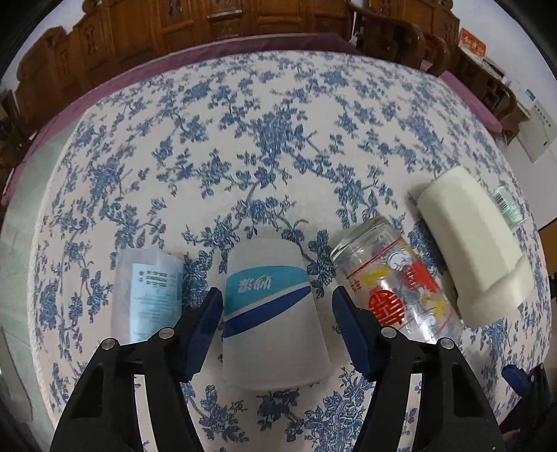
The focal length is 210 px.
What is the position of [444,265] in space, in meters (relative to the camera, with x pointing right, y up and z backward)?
(0.171, -0.031, -0.171)

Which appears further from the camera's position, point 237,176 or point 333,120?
point 333,120

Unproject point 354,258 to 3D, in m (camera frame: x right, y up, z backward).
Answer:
(0.048, -0.014, -0.129)

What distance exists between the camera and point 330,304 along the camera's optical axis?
16.1cm

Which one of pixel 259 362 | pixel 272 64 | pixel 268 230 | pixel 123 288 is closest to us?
pixel 259 362

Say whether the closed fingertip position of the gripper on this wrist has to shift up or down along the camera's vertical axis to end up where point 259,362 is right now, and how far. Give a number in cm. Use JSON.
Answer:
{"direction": "down", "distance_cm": 2.5}

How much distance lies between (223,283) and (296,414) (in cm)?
12.6

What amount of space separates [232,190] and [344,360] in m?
0.18

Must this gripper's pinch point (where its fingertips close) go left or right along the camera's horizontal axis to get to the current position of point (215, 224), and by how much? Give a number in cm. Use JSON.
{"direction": "left", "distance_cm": 5.5}

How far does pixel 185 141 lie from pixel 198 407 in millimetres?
278

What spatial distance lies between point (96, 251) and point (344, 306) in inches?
9.57

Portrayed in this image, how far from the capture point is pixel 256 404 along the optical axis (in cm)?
13.0

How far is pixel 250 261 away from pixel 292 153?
5.80 inches

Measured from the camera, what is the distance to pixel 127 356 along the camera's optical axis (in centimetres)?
5.6

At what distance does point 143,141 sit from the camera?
0.23 m

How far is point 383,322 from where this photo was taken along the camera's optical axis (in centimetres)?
11.3

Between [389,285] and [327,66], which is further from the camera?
[327,66]

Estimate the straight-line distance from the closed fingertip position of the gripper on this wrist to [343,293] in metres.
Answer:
0.04

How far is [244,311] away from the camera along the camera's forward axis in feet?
0.32

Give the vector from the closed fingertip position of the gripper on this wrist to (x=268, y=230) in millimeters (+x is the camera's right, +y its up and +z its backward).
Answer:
(-8, 40, -52)

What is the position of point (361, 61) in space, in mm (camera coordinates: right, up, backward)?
(186, 391, -331)

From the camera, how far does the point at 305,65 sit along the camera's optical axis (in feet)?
0.98

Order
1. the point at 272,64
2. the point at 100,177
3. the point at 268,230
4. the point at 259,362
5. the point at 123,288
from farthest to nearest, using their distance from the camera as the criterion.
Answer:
1. the point at 272,64
2. the point at 100,177
3. the point at 268,230
4. the point at 123,288
5. the point at 259,362

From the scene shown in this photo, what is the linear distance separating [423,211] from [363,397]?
175mm

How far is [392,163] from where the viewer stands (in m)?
0.21

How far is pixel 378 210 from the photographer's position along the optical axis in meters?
0.19
